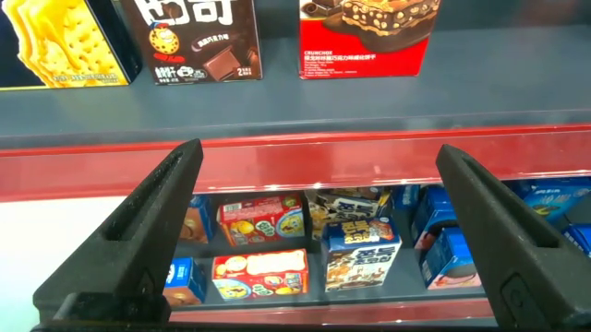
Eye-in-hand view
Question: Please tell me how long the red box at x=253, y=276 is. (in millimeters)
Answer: 155 millimeters

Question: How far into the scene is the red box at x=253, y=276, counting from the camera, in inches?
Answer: 19.1 inches

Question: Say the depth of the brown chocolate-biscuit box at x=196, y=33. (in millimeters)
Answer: 229 millimeters

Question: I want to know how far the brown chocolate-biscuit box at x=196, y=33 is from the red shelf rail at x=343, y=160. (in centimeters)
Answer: 14.7 centimeters

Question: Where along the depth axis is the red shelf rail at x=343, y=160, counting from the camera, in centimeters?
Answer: 22.4 centimeters

